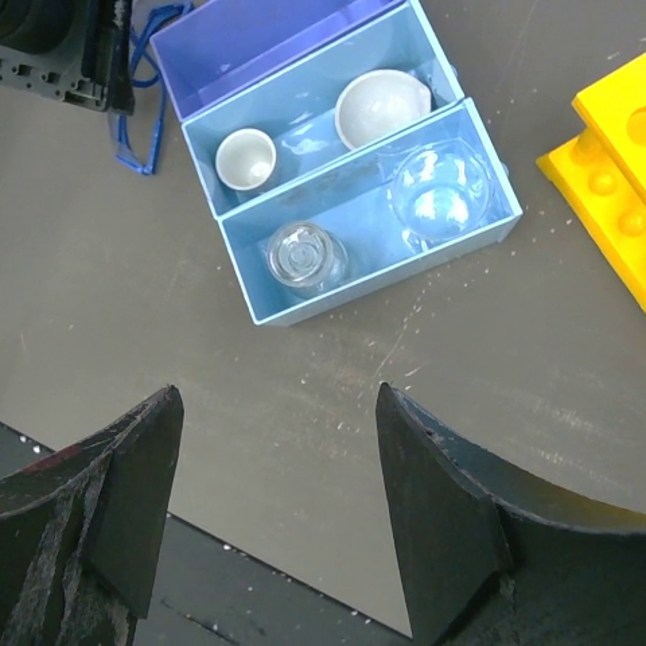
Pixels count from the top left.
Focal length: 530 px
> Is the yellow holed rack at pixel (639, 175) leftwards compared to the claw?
no
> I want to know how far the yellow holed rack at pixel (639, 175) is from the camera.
25.9 cm
